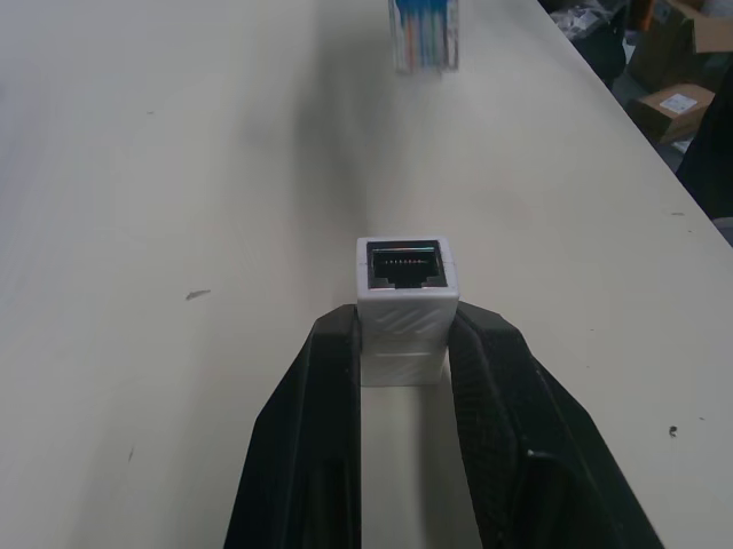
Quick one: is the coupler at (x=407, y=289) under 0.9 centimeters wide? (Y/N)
N
